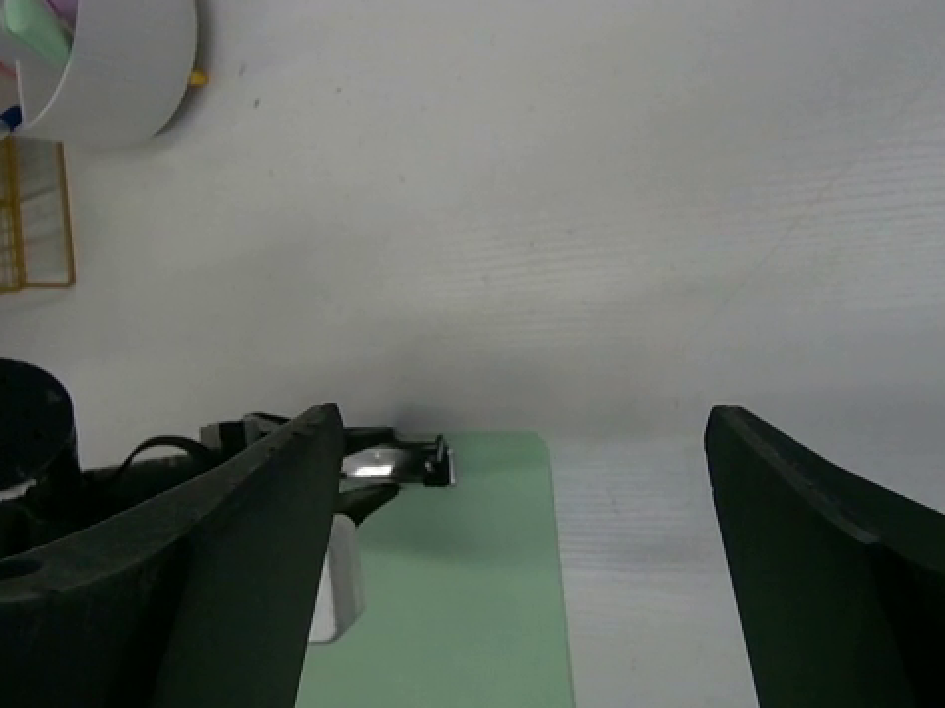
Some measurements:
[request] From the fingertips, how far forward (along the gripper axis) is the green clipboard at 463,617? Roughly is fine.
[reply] 8 cm
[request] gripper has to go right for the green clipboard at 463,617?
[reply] nope
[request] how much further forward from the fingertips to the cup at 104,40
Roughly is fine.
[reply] 33 cm
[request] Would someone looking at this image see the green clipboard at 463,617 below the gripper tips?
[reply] yep
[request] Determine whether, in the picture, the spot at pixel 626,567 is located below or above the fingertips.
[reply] below
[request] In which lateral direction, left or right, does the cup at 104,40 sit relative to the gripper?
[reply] left
